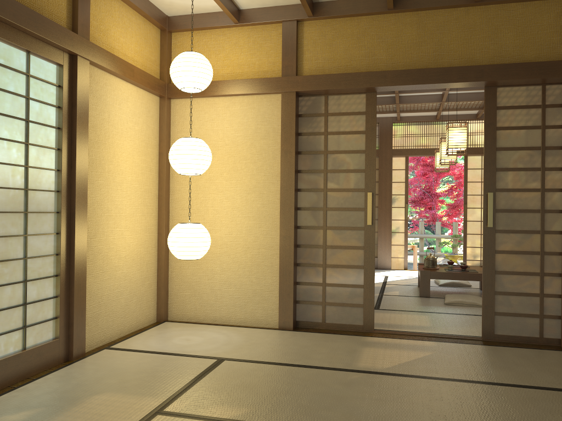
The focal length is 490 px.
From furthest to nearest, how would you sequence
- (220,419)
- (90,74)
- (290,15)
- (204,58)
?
1. (290,15)
2. (204,58)
3. (90,74)
4. (220,419)

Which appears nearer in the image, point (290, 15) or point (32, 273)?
point (32, 273)

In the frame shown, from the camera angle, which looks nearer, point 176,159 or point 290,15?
point 176,159

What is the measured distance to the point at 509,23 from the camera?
4132 millimetres

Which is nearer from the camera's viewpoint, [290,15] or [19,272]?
[19,272]

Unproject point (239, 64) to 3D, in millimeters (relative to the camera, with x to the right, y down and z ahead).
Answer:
(-403, -1421, 4728)

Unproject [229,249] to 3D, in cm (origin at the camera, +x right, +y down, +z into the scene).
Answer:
(-50, 38, 474)

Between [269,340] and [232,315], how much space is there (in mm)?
694

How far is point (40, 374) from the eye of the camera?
128 inches

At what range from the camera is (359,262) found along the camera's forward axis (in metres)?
4.56

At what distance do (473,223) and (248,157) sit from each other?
20.2ft

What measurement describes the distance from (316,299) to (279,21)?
2659 millimetres

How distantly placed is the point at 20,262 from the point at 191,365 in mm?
1328

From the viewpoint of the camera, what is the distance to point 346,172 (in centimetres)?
459

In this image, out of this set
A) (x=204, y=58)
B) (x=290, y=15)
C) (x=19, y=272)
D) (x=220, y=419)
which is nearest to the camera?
(x=220, y=419)

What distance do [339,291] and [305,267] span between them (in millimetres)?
399

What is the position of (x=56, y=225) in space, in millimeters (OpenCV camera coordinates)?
(-1593, 103, 3458)

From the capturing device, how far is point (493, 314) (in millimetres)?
4253

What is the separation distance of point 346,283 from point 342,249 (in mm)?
327

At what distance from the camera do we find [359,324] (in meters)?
4.55

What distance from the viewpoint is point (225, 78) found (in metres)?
4.76

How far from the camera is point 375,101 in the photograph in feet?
14.8

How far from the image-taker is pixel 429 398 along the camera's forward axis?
9.45 ft
